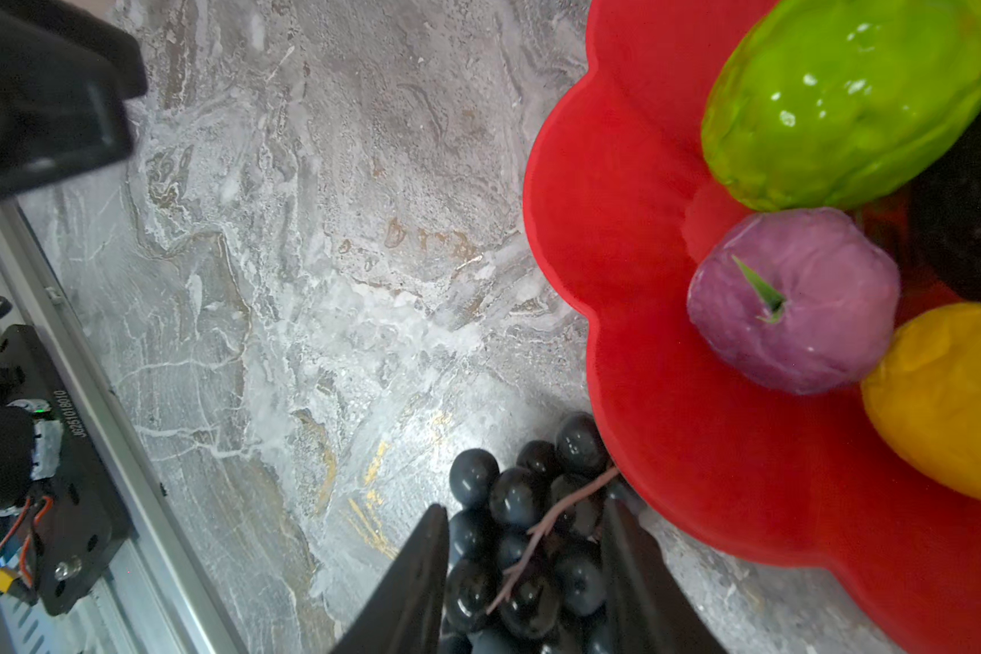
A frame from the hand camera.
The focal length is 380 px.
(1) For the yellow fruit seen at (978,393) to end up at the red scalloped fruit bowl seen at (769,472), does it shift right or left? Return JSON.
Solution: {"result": "left"}
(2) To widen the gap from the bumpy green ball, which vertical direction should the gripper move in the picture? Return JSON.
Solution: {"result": "down"}
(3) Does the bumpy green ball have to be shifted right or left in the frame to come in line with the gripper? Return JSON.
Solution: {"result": "left"}
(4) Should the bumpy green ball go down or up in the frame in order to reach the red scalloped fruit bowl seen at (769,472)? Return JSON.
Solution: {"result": "down"}
